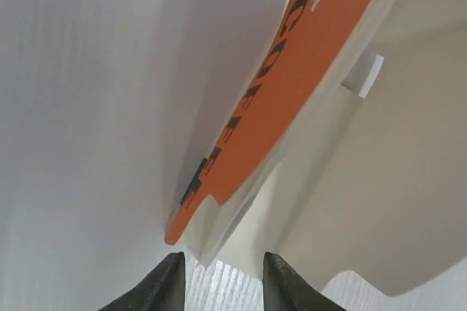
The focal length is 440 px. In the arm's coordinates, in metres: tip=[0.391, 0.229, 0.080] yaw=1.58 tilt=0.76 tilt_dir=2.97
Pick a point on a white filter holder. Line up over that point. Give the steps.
White filter holder: pixel (400, 145)
Where the gripper would land: (204, 232)
Error right in the picture ≈ 0.066 m
Error up in the picture ≈ 0.039 m
Picture right, in the arm's axes = (cos(yaw), sin(yaw)) = (cos(1.58), sin(1.58)) = (-0.009, 1.000)
Picture up, in the arm's axes = (-sin(yaw), cos(yaw)) = (-1.000, -0.009)
Move = error right × picture right + error up × picture up = 0.066 × (-0.009, 1.000) + 0.039 × (-1.000, -0.009) = (-0.040, 0.066) m
Target = tip + move = (0.391, 0.229) + (-0.040, 0.066) = (0.351, 0.295) m
Distance to move = √((-0.040)² + 0.066²) = 0.077 m
Already lined up (within 0.02 m)? 0.077 ≥ 0.02, so no
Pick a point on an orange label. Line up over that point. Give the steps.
Orange label: pixel (311, 67)
Where the gripper would land: (204, 232)
Error right in the picture ≈ 0.017 m
Error up in the picture ≈ 0.058 m
Picture right, in the arm's axes = (cos(yaw), sin(yaw)) = (cos(1.58), sin(1.58)) = (-0.009, 1.000)
Picture up, in the arm's axes = (-sin(yaw), cos(yaw)) = (-1.000, -0.009)
Move = error right × picture right + error up × picture up = 0.017 × (-0.009, 1.000) + 0.058 × (-1.000, -0.009) = (-0.058, 0.016) m
Target = tip + move = (0.391, 0.229) + (-0.058, 0.016) = (0.333, 0.245) m
Distance to move = √((-0.058)² + 0.016²) = 0.060 m
Already lined up (within 0.02 m)? 0.060 ≥ 0.02, so no
